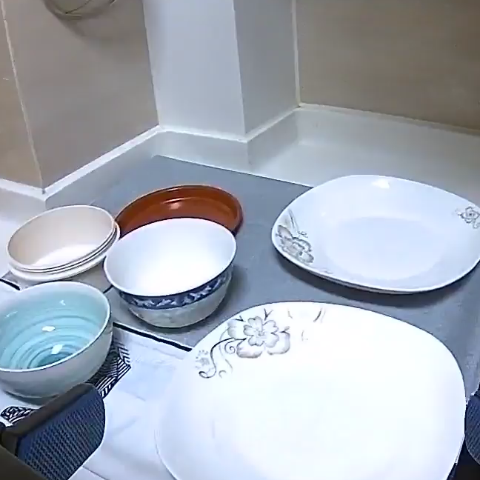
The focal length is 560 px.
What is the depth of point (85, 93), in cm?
66.2
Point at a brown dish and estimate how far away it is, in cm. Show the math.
Location: (206, 202)
Opposite edges: (120, 211), (241, 208)
Span in the image = √((241 - 120)² + (211 - 208)²) = 121 px
Physical span ≈ 14.8 cm
Depth = focal length · physical span / span in the image = 560 · 14.8 / 121 = 68.5 cm
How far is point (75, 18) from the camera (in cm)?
60.6
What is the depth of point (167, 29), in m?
0.70
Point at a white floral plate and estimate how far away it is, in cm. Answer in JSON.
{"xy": [304, 419], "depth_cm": 40.5}
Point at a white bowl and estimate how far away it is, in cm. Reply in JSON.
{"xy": [169, 272], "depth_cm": 52.6}
